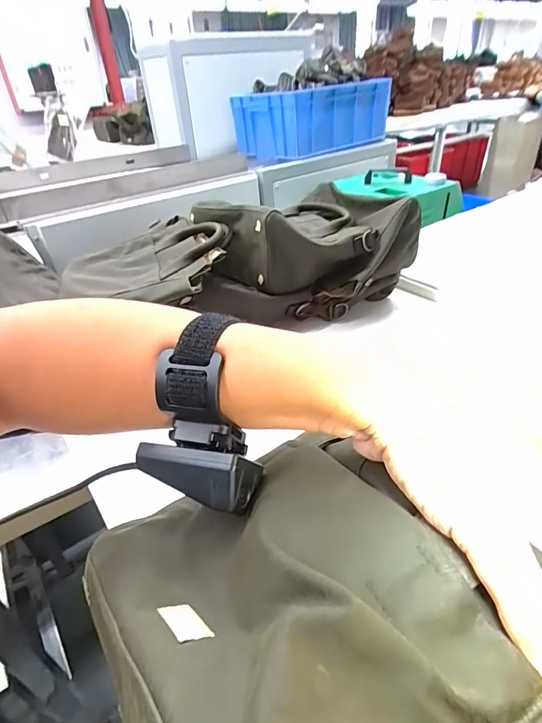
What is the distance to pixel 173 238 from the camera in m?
0.64

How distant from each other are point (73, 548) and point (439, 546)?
4.086 ft

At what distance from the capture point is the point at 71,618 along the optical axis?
106.0cm

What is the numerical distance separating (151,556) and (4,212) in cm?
105.5

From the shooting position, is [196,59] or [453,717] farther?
[196,59]

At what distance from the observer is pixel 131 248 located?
2.166 feet

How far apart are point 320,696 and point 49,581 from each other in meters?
1.26

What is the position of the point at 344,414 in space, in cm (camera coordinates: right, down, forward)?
(3.4, 2.5, 19.0)

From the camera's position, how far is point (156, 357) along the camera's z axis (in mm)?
215

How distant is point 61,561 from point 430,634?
1264 mm

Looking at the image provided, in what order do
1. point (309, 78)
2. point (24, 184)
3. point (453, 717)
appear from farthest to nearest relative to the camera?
point (309, 78), point (24, 184), point (453, 717)

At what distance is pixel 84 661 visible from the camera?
3.321ft

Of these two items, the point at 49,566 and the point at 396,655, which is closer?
the point at 396,655

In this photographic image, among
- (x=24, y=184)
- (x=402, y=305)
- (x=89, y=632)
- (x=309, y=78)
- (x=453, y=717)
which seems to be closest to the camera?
(x=453, y=717)

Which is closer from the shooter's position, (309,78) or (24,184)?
(24,184)

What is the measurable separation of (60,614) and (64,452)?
87.3cm

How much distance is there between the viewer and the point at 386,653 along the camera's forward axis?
138mm

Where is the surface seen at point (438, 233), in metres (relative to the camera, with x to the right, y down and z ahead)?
(0.416, -0.318, 1.012)

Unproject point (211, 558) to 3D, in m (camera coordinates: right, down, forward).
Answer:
(-0.030, 0.100, 0.207)

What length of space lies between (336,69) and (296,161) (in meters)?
0.47

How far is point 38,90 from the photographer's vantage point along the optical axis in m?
1.68

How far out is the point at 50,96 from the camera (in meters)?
1.72

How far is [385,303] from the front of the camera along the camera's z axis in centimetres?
71.7
